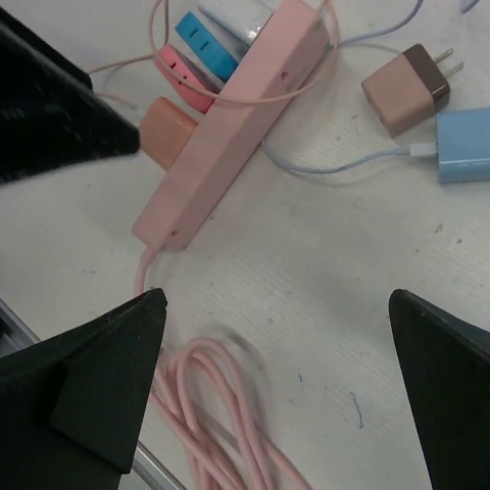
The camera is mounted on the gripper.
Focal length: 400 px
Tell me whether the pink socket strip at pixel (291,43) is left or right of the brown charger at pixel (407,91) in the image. left
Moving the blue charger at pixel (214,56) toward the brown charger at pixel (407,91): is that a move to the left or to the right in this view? right
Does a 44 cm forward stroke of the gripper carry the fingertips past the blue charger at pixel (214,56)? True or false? True.
